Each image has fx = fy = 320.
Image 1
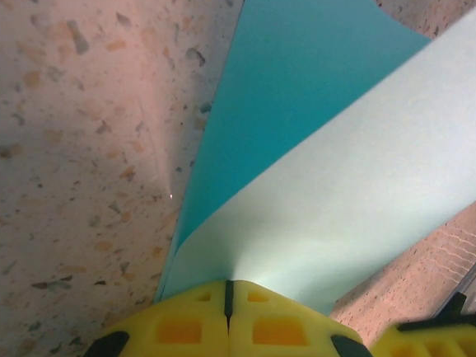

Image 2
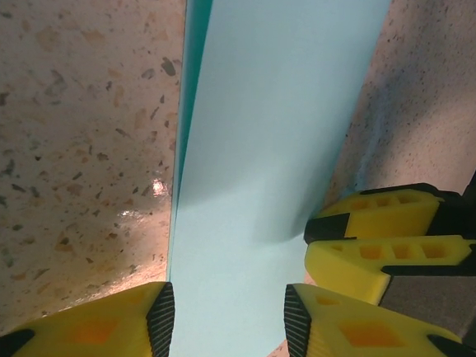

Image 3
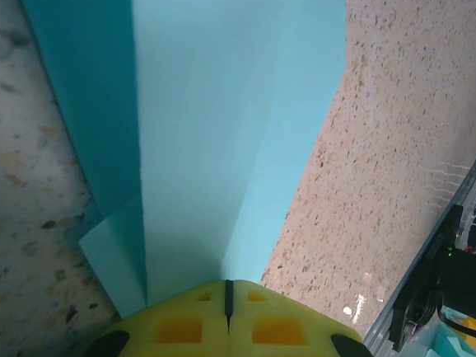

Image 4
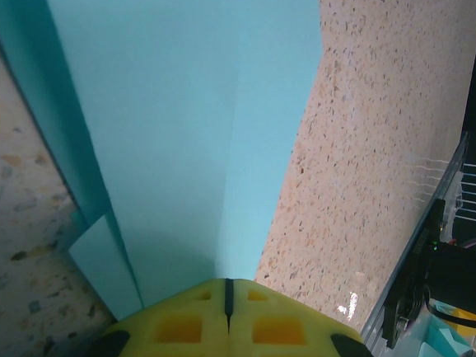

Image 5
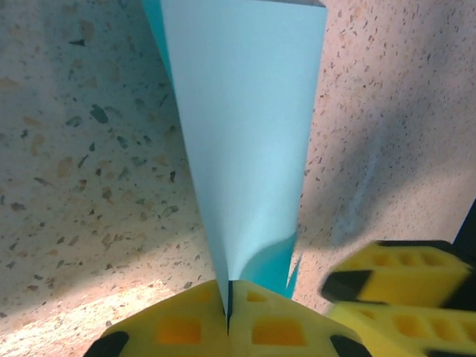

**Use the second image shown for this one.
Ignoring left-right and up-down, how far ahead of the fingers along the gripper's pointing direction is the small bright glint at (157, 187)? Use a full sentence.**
Ignoring sideways offset, the small bright glint at (157, 187) is ahead of the fingertips along the tool axis by 0.015 m.

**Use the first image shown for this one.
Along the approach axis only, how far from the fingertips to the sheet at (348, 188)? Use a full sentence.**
The approach-axis offset between the TCP and the sheet at (348, 188) is 0.035 m.

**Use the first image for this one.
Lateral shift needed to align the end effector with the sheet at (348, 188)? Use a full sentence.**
For the fingers to line up with the sheet at (348, 188), the hand should shift 0.043 m right.

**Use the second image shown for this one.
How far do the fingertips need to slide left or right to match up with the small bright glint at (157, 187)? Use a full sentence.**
Lining my fingers up with the small bright glint at (157, 187) takes a sideways move of 0.021 m left.

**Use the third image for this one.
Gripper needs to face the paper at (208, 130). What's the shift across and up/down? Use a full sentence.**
You point straight at the paper at (208, 130) after moving 0.005 m left and 0.049 m up.

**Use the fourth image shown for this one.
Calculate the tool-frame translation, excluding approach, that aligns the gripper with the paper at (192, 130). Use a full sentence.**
The lateral and vertical move bringing the gripper in line with the paper at (192, 130) is 0.009 m left and 0.048 m up.

